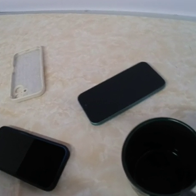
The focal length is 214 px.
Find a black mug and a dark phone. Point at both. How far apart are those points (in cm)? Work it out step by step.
Black mug: pixel (164, 156), depth ≈ 28.2 cm
Dark phone: pixel (121, 92), depth ≈ 36.4 cm
Difference across the image ≈ 10.2 cm
Depth difference = 36.4 - 28.2 = 8.2 cm
Total distance = √(difference across the image² + depth difference²) = √(10.2² + 8.2²) = 13.1 cm
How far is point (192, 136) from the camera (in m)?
0.217
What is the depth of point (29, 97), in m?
0.416
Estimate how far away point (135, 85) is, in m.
0.364
